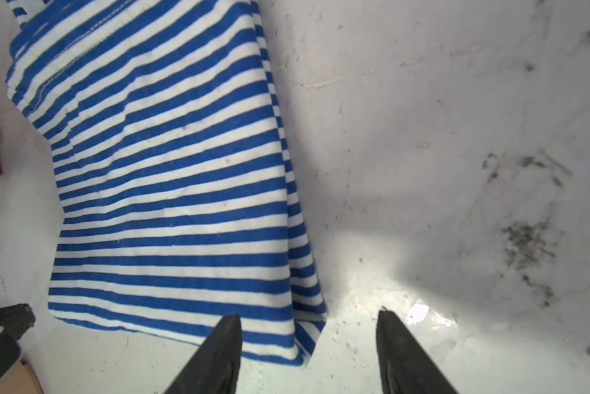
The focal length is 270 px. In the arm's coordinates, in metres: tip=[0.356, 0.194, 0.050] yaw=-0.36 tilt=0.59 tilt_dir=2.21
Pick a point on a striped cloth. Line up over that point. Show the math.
Striped cloth: pixel (139, 81)
Going straight down, the gripper lands at: (338, 280)
Gap right in the picture ≈ -0.100 m
Gap up in the picture ≈ 0.085 m
Picture right, in the arm's axes = (cos(yaw), sin(yaw)) = (cos(-0.36), sin(-0.36)) = (0.936, -0.352)
Picture up, in the arm's axes = (-sin(yaw), cos(yaw)) = (0.352, 0.936)
Move = gap right * picture right + gap up * picture up = -0.100 * (0.936, -0.352) + 0.085 * (0.352, 0.936) = (-0.064, 0.115) m
Target = tip + move = (0.356, 0.194) + (-0.064, 0.115) = (0.292, 0.309) m
Distance to move = sqrt((-0.064)^2 + 0.115^2) = 0.132 m
Lined up before moving (within 0.02 m)? 0.132 >= 0.02, so no
